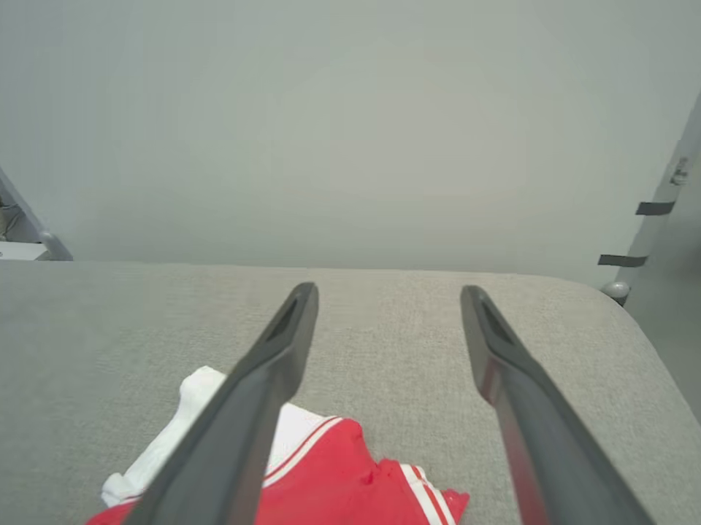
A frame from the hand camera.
Q: Find the real distance, not the image one, between the surface at 141,79 and the surface at 426,324. (Unit: cm)
A: 53.9 cm
Q: Would the surface at 141,79 be farther from the viewpoint than the surface at 426,324? Reply YES or NO.
A: YES
Q: Which is further off, the surface at 564,192 or the surface at 185,345?
A: The surface at 564,192
